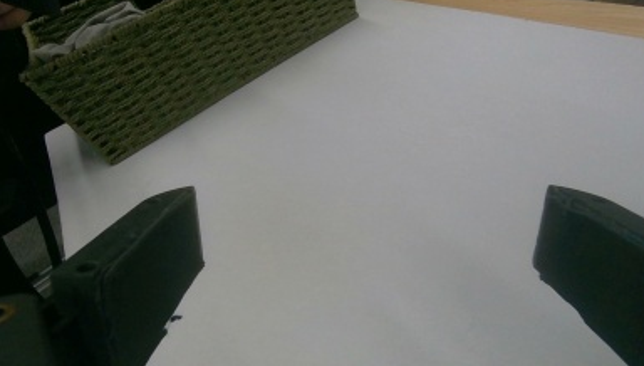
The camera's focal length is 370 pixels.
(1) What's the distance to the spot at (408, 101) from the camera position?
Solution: 34.3cm.
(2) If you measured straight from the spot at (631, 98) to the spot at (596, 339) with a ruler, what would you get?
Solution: Around 19.8cm, point to point.
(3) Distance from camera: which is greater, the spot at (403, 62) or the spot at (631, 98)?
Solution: That would be the spot at (403, 62).
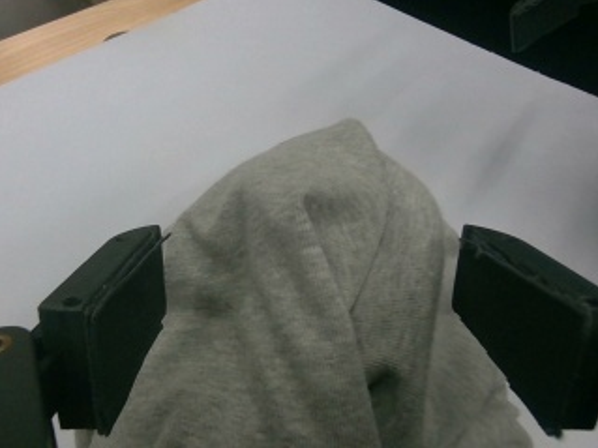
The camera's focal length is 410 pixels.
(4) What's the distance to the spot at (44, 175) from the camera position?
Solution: 27.1cm.
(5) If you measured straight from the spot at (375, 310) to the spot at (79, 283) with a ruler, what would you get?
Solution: Around 6.6cm, point to point.
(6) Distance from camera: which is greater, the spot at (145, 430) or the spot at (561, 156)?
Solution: That would be the spot at (561, 156).
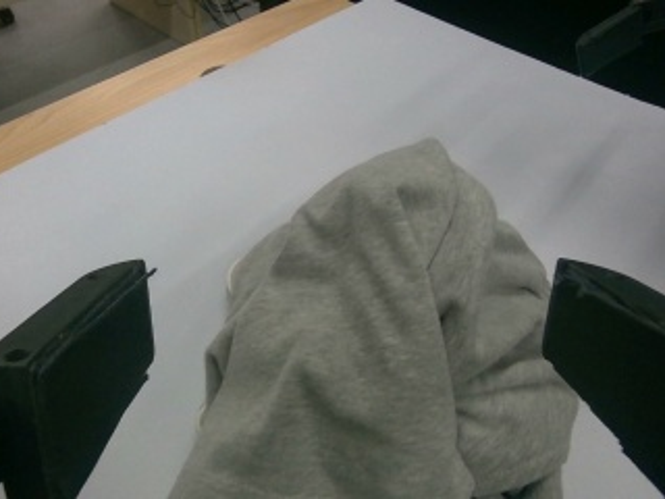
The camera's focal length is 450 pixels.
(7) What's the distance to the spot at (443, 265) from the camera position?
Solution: 16.0cm.
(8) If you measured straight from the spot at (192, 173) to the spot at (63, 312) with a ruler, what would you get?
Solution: Around 31.6cm, point to point.
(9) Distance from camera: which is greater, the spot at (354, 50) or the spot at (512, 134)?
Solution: That would be the spot at (354, 50).
